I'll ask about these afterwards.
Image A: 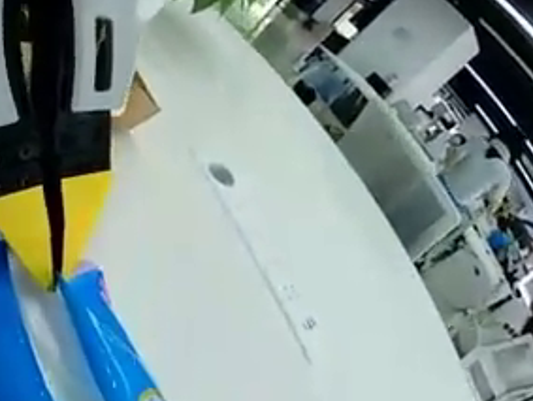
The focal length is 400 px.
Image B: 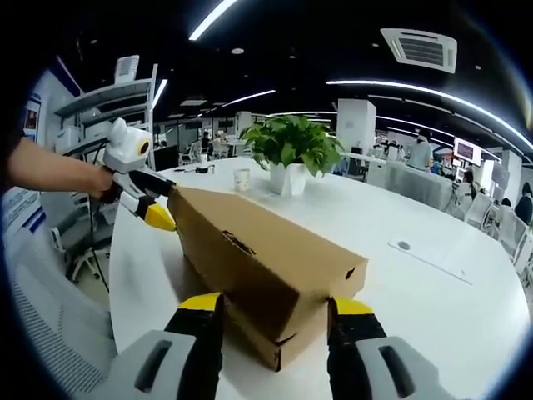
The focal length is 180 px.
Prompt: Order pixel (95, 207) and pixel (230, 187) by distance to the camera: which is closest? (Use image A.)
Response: Looking at pixel (95, 207) and pixel (230, 187), the camera sits closer to pixel (95, 207).

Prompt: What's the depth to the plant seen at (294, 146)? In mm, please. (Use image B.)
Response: From where the picture was taken, the plant seen at (294, 146) is about 555 millimeters away.

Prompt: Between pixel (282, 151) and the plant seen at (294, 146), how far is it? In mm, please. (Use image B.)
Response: As the crow flies, the plant seen at (294, 146) to pixel (282, 151) is 78 millimeters.

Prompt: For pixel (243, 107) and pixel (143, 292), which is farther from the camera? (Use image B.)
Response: Of pixel (243, 107) and pixel (143, 292), the one farther from the camera is pixel (243, 107).

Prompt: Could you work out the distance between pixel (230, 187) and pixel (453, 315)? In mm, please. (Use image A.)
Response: The direct distance between pixel (230, 187) and pixel (453, 315) works out to 2661 millimeters.

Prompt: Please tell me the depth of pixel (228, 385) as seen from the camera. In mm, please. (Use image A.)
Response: The camera's distance to pixel (228, 385) comes out to 295 millimeters.

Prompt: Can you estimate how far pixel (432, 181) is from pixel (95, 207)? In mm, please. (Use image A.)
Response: Between pixel (95, 207) and pixel (432, 181), the distance is 991 millimeters.

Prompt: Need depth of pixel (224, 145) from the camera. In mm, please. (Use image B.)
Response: Looking through the camera, pixel (224, 145) is about 5401 millimeters away.

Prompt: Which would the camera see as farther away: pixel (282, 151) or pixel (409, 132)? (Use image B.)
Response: Between pixel (282, 151) and pixel (409, 132), the object deeper in the scene is pixel (409, 132).

